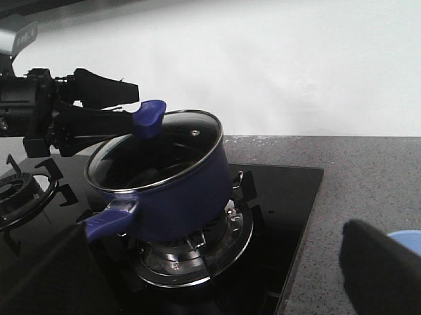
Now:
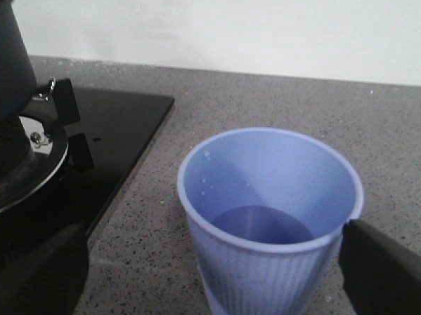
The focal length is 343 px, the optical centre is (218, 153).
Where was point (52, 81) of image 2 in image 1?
[240, 174]
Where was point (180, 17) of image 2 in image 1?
[321, 99]
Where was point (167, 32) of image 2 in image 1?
[310, 111]
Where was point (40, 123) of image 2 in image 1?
[232, 201]
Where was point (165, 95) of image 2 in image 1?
[315, 167]
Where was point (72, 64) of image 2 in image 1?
[235, 140]
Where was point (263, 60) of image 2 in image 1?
[401, 125]
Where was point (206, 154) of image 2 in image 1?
hidden
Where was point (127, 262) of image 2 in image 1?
[314, 314]
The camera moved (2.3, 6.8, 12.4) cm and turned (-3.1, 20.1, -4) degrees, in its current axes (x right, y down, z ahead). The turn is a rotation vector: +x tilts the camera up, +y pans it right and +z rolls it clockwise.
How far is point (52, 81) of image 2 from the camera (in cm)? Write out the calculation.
Match in image 1: (240, 174)
Lens distortion: small
With the camera's turn undone = (240, 174) rotated by (3.1, -20.1, 4) degrees = (116, 153)
Parallax in y = 153 - 81 = 72 px
Pixels from centre = 153 - 153 = 0 px
Depth = (focal length * move down - pixels from centre * move ahead) / parallax = (343 * 6.8 - 0 * 12.4) / 72 = (2332.4 - 0) / 72 = 2332.4 / 72 = 32.4 cm
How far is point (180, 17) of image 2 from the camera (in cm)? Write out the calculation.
Match in image 1: (321, 99)
Lens distortion: small
With the camera's turn undone = (321, 99) rotated by (3.1, -20.1, 4) degrees = (202, 85)
Parallax in y = 85 - 17 = 68 px
Pixels from centre = 85 - 153 = -68 px
Depth = (focal length * move down - pixels from centre * move ahead) / parallax = (343 * 6.8 - (-68) * 12.4) / 68 = (2332.4 - (-843.2)) / 68 = 3175.6 / 68 = 46.7 cm
